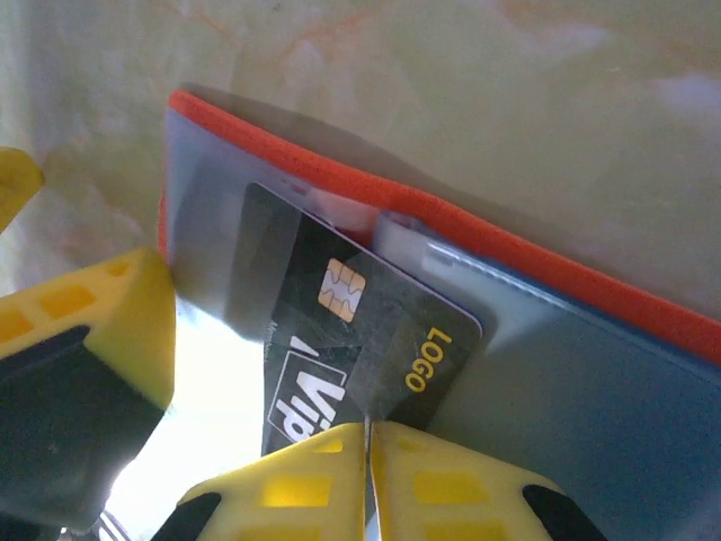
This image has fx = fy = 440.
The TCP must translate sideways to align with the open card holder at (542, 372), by 2.7 cm right.
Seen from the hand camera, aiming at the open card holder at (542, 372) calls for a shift up.
